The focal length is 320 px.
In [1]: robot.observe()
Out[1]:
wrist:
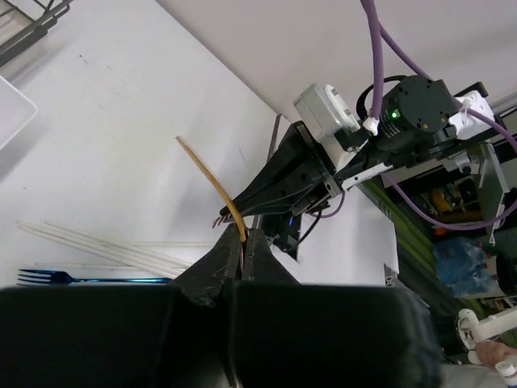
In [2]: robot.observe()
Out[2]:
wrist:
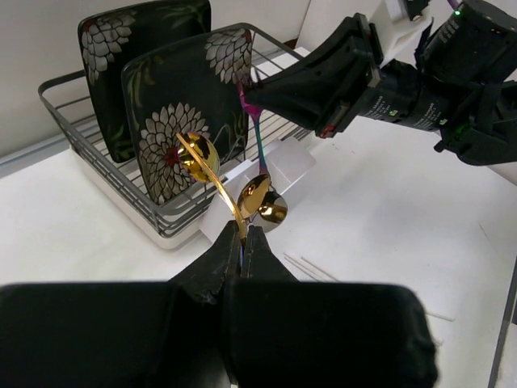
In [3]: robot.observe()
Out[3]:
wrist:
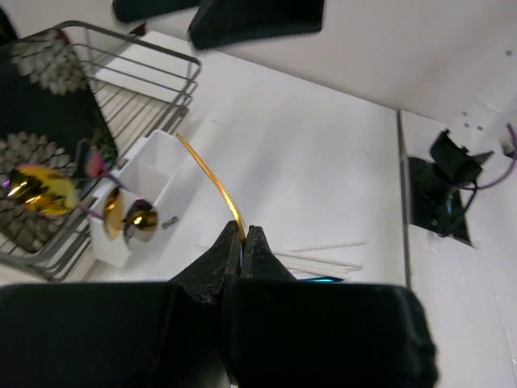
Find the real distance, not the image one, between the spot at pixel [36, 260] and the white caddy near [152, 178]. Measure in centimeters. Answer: 15.0
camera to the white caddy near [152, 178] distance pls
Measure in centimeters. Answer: 38.7
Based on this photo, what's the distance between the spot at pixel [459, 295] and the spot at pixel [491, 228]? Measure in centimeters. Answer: 20.3
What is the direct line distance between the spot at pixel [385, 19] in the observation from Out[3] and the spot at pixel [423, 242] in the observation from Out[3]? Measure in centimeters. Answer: 50.1
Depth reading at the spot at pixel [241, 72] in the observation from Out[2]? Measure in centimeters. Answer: 43.4
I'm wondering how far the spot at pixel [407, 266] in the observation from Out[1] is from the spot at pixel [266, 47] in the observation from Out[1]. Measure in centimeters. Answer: 291.4
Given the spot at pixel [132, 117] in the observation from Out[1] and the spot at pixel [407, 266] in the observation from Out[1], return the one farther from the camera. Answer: spot at pixel [407, 266] in the observation from Out[1]
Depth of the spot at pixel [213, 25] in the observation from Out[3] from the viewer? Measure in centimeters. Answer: 15.5
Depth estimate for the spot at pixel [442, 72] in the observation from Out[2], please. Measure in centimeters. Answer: 28.5
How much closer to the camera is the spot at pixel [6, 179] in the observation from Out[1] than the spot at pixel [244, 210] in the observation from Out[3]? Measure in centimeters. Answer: 15.7
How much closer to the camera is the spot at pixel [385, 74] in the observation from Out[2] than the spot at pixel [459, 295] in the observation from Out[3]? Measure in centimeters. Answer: 22.0
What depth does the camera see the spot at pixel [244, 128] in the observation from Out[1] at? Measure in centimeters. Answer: 75.1
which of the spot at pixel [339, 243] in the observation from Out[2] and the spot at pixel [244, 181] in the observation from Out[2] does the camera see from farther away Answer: spot at pixel [339, 243] in the observation from Out[2]
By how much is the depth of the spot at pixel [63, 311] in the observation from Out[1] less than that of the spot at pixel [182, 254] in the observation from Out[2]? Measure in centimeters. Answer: 41.6
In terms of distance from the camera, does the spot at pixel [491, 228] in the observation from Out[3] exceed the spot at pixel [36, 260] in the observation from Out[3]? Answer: yes
